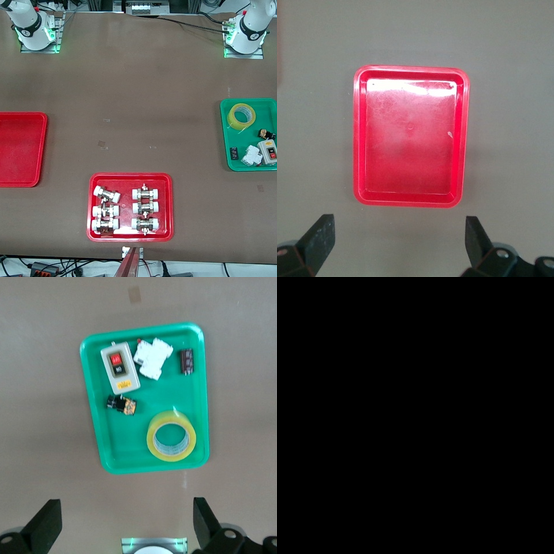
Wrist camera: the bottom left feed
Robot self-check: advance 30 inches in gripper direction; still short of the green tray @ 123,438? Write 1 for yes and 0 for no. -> 0
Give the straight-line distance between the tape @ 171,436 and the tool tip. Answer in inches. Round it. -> Something like 16 inches.
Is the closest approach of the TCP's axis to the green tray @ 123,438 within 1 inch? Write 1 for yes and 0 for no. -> 0
